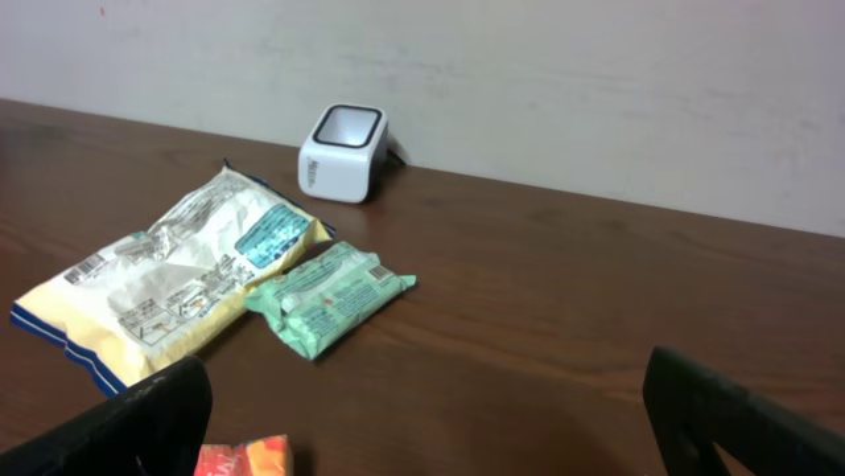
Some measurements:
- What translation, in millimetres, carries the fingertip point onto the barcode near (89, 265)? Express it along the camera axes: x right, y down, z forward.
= (-229, -15, 201)
